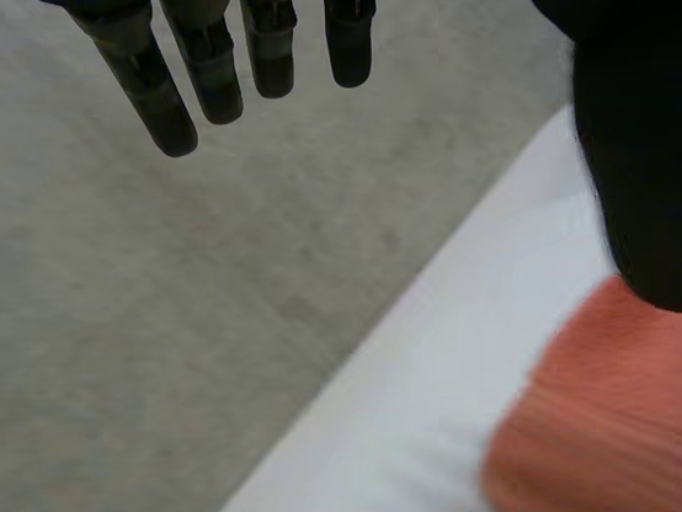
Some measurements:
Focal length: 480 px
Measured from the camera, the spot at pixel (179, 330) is 0.620 meters away.
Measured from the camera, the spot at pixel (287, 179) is 0.701 meters away.
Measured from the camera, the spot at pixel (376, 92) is 0.774 meters away.
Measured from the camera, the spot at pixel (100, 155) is 0.620 meters away.
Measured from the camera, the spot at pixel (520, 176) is 0.741 meters away.
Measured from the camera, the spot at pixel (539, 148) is 0.782 meters away.
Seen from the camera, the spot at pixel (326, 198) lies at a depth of 0.718 meters.
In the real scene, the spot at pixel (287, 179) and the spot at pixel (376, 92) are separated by 0.214 meters, point to point.
